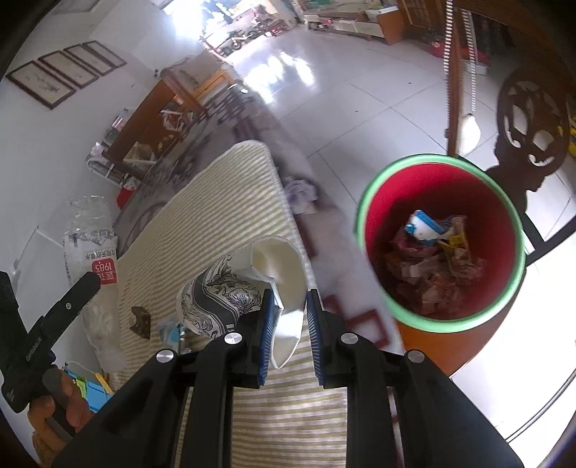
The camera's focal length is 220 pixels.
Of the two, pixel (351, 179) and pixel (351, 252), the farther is pixel (351, 179).
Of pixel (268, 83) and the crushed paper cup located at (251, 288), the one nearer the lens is the crushed paper cup located at (251, 288).
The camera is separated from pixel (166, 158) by 0.602m.
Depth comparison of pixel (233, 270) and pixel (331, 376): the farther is pixel (233, 270).
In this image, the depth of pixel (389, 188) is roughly 0.297m.
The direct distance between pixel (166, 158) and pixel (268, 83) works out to 2.156m.
